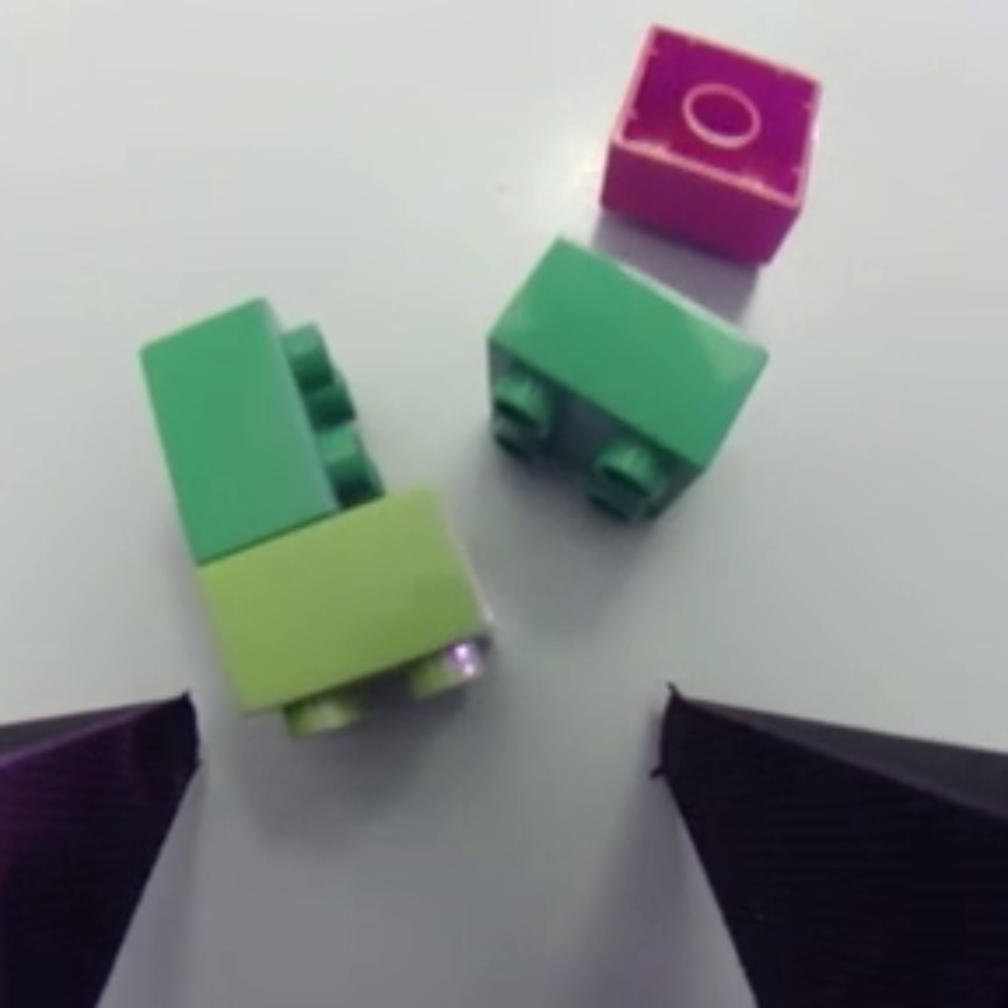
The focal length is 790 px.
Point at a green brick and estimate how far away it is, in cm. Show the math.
Position in the image: (628, 369)
Opposite edges: (498, 320), (720, 446)
Apparent size = sqrt((720 - 498)^2 + (446 - 320)^2) = 255 px
Real size: about 3.1 cm
Distance from the camera = focal length * real size / apparent size = 790 * 3.1 / 255 = 9.6 cm
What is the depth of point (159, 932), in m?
0.114
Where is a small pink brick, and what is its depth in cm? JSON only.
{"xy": [708, 169], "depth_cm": 10.7}
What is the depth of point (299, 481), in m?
0.094
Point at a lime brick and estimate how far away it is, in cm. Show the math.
Position in the image: (341, 607)
Opposite edges: (226, 663), (466, 573)
Apparent size = sqrt((466 - 226)^2 + (663 - 573)^2) = 256 px
Real size: about 3.0 cm
Distance from the camera = focal length * real size / apparent size = 790 * 3.0 / 256 = 9.3 cm
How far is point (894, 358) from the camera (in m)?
0.122
